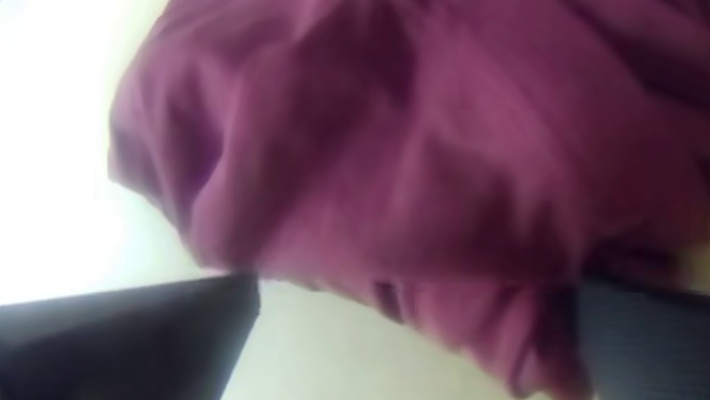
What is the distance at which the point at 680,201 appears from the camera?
0.272 feet

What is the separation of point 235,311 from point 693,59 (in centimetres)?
10.9

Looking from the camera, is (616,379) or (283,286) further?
(283,286)

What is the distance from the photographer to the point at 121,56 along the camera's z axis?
1.060ft

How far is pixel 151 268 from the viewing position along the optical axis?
263mm

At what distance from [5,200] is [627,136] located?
1.937 feet

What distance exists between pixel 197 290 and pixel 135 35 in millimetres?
296

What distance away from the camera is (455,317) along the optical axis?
108mm

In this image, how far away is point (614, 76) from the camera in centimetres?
8.4

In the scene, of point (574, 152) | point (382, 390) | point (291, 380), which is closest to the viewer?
point (574, 152)

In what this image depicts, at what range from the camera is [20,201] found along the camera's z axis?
0.42 m

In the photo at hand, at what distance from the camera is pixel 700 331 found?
5.5 centimetres

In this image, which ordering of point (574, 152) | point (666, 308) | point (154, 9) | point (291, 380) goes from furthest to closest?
point (154, 9) > point (291, 380) > point (574, 152) > point (666, 308)

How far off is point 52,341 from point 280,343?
0.16m

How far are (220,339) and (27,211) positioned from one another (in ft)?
1.40

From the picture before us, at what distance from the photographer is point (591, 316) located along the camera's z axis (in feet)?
0.29

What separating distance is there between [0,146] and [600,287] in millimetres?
654

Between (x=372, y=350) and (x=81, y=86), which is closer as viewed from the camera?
(x=372, y=350)

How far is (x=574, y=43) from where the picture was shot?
8.8 centimetres

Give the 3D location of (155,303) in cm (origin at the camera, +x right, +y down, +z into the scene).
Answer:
(-3.3, 1.7, 7.5)

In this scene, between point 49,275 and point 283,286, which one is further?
point 49,275

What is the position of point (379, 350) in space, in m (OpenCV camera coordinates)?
(0.008, 0.056, 0.178)

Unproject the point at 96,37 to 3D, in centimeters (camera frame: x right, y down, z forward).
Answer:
(-22.2, -13.0, 35.9)
